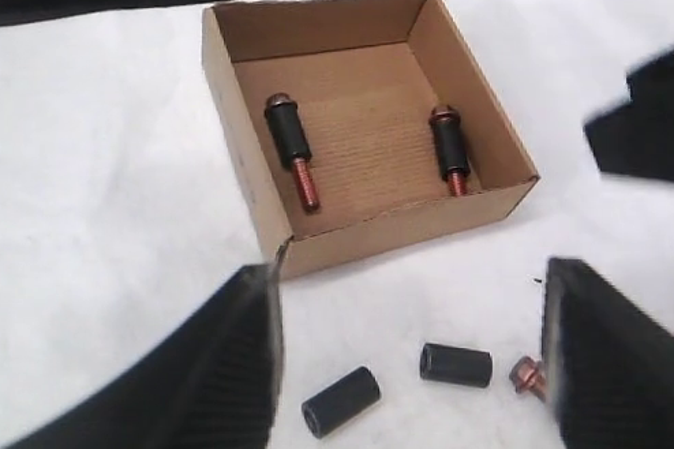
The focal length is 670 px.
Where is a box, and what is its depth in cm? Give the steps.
Pixel: (405, 231)
Endpoints: (229, 149), (484, 78)
Size in pixels = sqrt((484 - 229)**2 + (149 - 78)**2) = 265 px
True size ~ 15.8 cm
Distance from the camera = focal length * true size / size in pixels = 670 * 15.8 / 265 = 39.9 cm
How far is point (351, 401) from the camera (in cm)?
31.6
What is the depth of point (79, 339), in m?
0.313
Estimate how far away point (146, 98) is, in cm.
39.7
